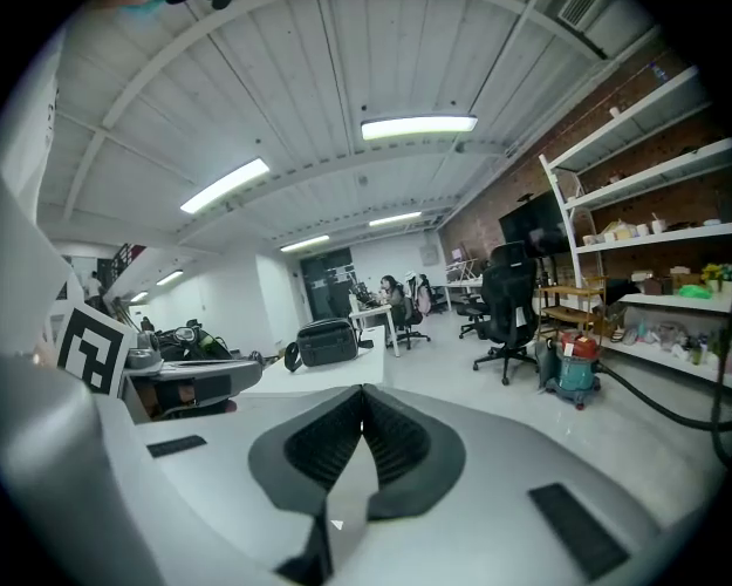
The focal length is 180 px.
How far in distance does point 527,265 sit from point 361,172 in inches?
100.11

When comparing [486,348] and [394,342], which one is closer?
[486,348]

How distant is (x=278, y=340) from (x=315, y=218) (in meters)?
2.828

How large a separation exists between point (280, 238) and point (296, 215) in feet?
3.608

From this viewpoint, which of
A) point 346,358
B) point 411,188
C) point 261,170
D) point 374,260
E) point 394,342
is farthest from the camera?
point 374,260

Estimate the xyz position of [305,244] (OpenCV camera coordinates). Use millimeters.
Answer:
(-1379, -1108, 3822)

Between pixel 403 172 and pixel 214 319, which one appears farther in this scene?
pixel 214 319

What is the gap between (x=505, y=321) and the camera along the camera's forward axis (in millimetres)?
1224

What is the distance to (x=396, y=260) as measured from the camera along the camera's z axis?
4.584 m

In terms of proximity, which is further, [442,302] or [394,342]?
[442,302]

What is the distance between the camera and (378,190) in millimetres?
3123

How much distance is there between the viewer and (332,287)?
183.12 inches

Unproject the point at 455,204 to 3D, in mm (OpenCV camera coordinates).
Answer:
(2207, -2206, 3879)

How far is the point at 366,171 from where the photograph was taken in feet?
8.113

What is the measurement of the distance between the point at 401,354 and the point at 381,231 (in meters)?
3.224

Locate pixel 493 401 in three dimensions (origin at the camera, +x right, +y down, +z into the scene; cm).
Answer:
(98.8, 83.0, 105.6)

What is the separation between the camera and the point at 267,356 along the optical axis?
3.420 metres

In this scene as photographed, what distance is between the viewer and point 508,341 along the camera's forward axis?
1177mm

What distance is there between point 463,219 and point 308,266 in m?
4.175

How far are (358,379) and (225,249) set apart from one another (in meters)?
4.548

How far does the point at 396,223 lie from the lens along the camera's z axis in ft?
14.250

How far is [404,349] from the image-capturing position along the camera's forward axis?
2.644 metres

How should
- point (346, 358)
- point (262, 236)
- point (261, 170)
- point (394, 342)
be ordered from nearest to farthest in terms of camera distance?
point (346, 358) < point (261, 170) < point (394, 342) < point (262, 236)
